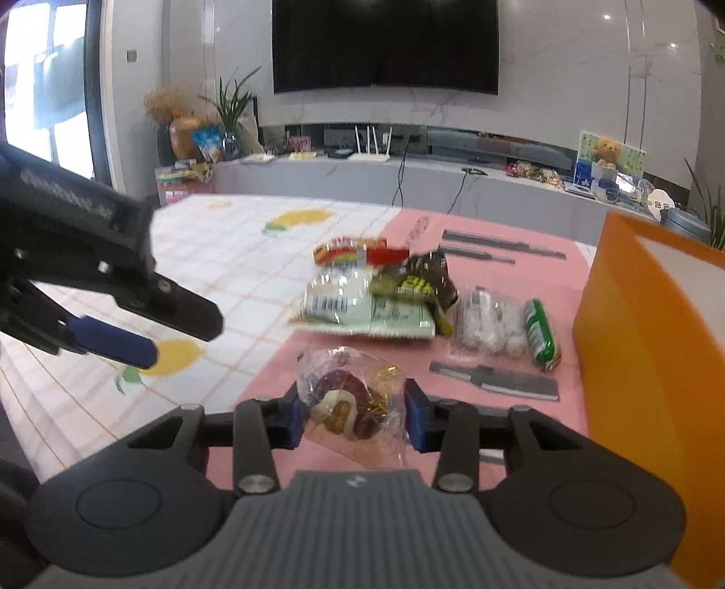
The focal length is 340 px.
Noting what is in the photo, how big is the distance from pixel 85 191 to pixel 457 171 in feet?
5.005

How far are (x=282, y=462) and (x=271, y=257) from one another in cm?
26.6

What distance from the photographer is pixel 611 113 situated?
108.1 cm

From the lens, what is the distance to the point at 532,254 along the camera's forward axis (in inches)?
15.45

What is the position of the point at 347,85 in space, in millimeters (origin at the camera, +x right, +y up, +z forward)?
(-49, 1104, 1454)

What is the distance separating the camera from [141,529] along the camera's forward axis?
39 mm

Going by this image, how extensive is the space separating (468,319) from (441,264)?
2.05 inches

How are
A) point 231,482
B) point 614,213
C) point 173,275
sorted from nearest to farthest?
1. point 231,482
2. point 614,213
3. point 173,275

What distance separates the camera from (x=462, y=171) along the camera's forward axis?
1382 mm

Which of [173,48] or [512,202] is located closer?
[512,202]

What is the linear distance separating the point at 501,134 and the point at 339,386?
5.549 ft

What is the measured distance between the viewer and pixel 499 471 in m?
0.158

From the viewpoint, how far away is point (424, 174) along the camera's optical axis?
1.408m

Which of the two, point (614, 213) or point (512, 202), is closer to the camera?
point (614, 213)

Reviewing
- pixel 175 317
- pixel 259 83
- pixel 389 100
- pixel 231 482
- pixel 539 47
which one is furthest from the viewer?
pixel 259 83

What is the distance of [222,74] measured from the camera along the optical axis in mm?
1701

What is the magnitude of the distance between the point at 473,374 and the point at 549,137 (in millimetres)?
1607

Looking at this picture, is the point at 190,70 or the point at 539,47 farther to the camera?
the point at 190,70

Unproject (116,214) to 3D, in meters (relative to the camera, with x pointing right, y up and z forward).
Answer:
(-0.069, 0.026, 0.077)

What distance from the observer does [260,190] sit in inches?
69.39

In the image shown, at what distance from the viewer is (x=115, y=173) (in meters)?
1.898

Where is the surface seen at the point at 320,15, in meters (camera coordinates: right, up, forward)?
(-0.193, 1.494, 1.268)

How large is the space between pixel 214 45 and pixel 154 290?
2424mm
